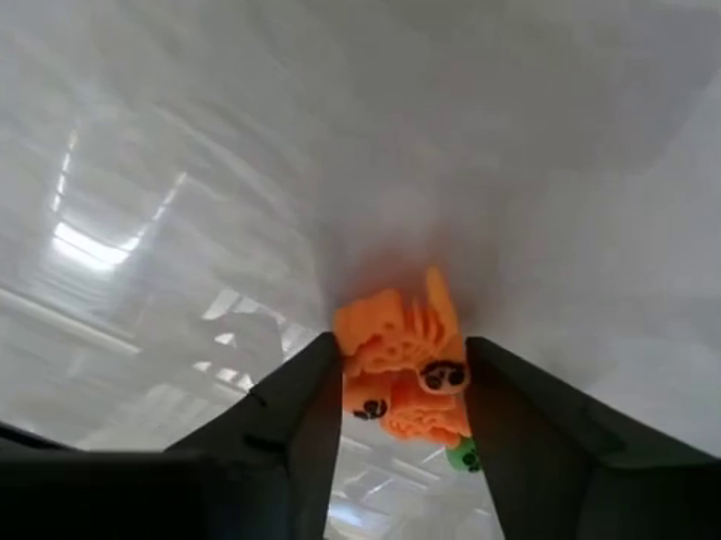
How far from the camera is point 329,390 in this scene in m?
0.09

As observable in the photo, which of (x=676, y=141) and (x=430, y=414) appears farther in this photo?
(x=430, y=414)

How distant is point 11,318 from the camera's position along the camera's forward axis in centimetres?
11.1

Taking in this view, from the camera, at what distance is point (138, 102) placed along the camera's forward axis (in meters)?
0.08

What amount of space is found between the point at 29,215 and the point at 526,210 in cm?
9.6

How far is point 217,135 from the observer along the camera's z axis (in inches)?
3.28

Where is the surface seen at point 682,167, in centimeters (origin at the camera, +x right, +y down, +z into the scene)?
(5.8, -1.9, 8.8)

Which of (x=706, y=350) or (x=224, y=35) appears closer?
(x=224, y=35)

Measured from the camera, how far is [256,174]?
0.288ft

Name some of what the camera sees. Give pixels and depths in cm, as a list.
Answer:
- orange pumpkin trinket (398,368): 10.1 cm

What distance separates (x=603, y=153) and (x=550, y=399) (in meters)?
0.04

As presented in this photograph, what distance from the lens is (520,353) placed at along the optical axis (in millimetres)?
118

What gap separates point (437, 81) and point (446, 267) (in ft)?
0.13

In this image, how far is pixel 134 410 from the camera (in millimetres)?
135

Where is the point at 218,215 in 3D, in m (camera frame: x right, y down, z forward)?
(-0.027, -0.011, 0.094)

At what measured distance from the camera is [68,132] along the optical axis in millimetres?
83

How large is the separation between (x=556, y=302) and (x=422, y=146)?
0.05 m
